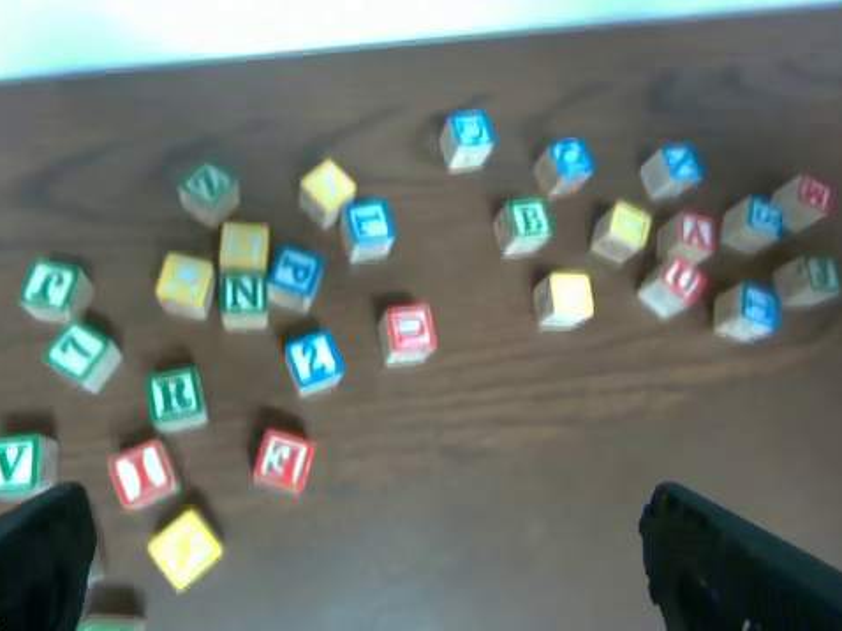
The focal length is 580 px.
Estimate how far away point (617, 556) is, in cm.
38.0
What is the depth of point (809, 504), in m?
0.414
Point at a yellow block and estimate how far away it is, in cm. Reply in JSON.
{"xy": [185, 549], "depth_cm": 31.3}
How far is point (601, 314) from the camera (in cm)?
43.8
